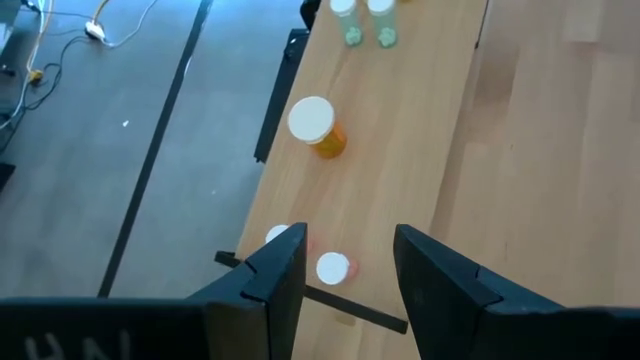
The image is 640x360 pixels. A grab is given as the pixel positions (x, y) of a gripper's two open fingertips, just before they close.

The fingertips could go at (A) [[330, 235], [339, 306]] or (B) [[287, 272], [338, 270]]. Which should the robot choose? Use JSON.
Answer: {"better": "A", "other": "finger_hits_object"}

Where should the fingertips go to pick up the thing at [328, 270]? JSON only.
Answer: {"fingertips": [[338, 295], [339, 243]]}

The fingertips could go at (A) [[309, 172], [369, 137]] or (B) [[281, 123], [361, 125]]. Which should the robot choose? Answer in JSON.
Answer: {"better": "B", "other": "slips"}

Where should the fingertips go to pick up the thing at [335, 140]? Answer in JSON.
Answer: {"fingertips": [[292, 148], [346, 111]]}

